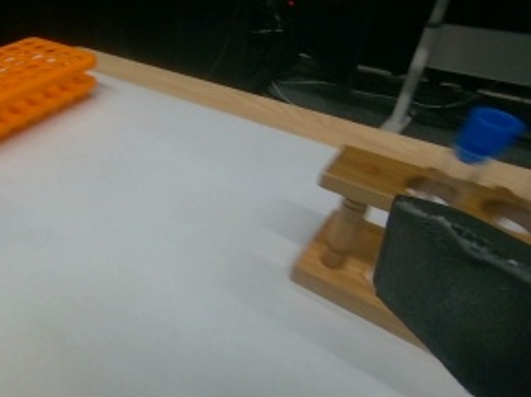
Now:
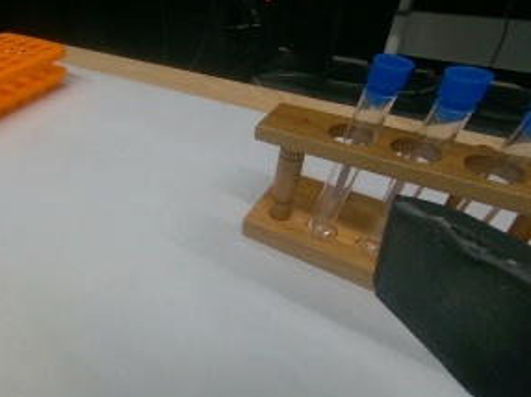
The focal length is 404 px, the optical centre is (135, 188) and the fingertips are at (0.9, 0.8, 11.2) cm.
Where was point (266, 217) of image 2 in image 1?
[319, 265]
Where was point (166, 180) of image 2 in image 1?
[203, 211]
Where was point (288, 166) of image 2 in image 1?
[350, 214]
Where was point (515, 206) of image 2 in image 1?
out of view
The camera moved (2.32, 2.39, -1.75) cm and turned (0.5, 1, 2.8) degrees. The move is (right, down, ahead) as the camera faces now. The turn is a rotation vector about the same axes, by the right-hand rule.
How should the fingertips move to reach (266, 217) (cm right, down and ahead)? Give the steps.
Match in image 1: (319, 265)
Lens distortion: small
With the camera's turn undone = (319, 265) rotated by (-0.5, -1, -2.8) degrees = (314, 259)
Parallax in x = 314 − 266 = 48 px
Pixels from centre = 314 − 135 = 179 px
Depth = (focal length × move right − pixels from centre × move ahead) / parallax = (404 × 2.32 − 179 × (-1.75)) / 48 = (937.28 − (-313.25)) / 48 = 1250.53 / 48 = 26.1 cm
Right of the camera = (x − centre x) × depth / focal length = (266 − 135) × 26.1 / 404 = 8.5 cm
Down from the camera = (y − centre y) × depth / focal length = (217 − 188) × 26.1 / 404 = 1.9 cm
Offset = (right, down, depth) − fingertips = (8.5, 1.9, 26.1) − (0.9, 0.8, 11.2) = (7.6, 1.1, 14.9) cm
Between the fingers? no
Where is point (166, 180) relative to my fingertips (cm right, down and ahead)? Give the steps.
Match in image 1: (203, 211)
Lens distortion: small
With the camera's turn undone = (203, 211) rotated by (-0.5, -1, -2.8) degrees = (197, 211)
Parallax in x = 197 − 166 = 31 px
Pixels from centre = 197 − 135 = 62 px
Depth = (focal length × move right − pixels from centre × move ahead) / parallax = (404 × 2.32 − 62 × (-1.75)) / 31 = (937.28 − (-108.5)) / 31 = 1045.78 / 31 = 33.7 cm
Right of the camera = (x − centre x) × depth / focal length = (166 − 135) × 33.7 / 404 = 2.6 cm
Down from the camera = (y − centre y) × depth / focal length = (180 − 188) × 33.7 / 404 = -0.7 cm
Offset = (right, down, depth) − fingertips = (2.6, -0.7, 33.7) − (0.9, 0.8, 11.2) = (1.7, -1.5, 22.5) cm
Between the fingers? no
